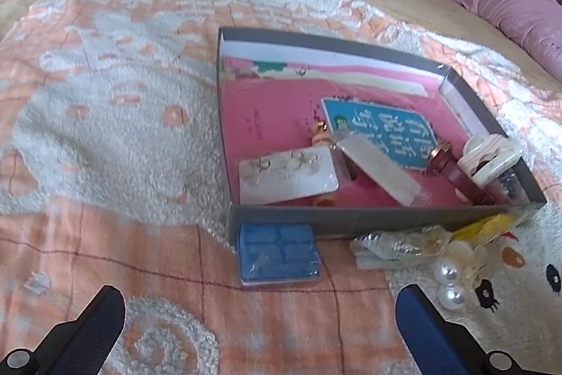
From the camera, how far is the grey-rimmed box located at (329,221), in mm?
Somewhere near 194 mm.
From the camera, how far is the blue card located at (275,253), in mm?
Somewhere near 176 mm.
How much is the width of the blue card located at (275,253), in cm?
About 4.3 cm.
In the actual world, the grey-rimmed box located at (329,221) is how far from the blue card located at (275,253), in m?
Roughly 0.041 m in a straight line.
